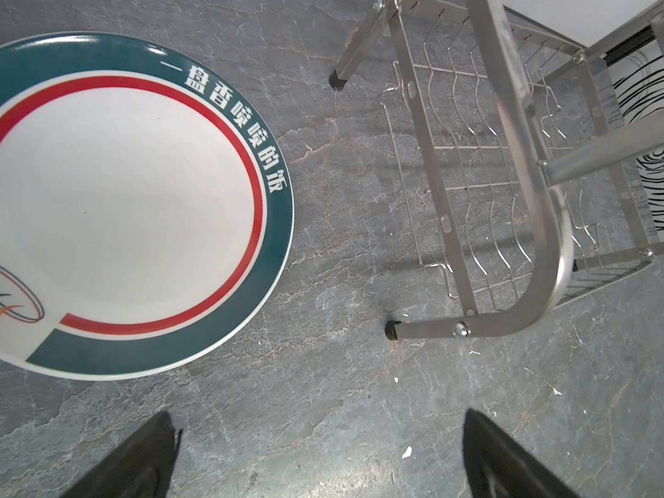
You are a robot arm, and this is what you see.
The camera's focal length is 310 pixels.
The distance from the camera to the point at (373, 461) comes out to 244 millimetres.
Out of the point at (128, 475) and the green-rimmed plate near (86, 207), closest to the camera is the point at (128, 475).
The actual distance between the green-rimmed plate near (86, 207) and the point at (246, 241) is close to 98 millimetres.
